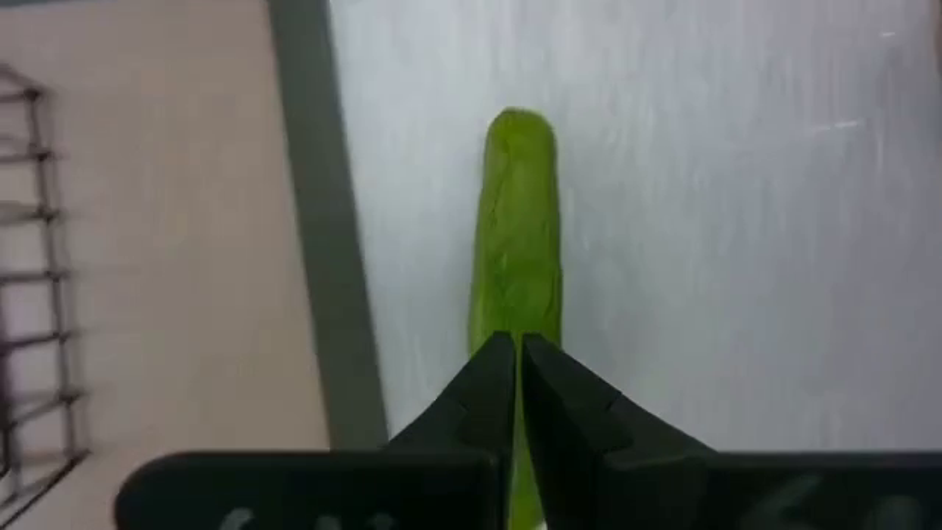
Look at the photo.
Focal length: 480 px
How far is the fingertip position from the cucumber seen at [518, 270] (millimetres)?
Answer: It measures 63 mm.
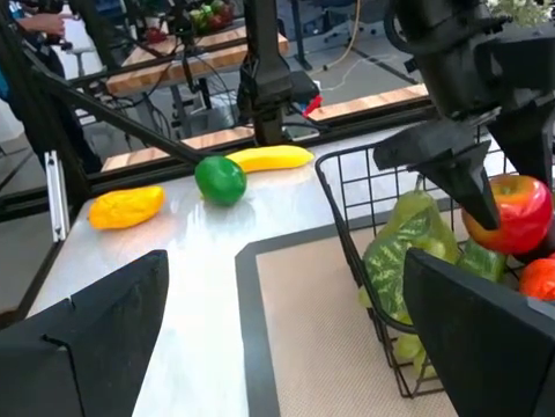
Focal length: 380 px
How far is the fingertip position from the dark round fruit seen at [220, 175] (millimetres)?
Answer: It measures 444 mm.
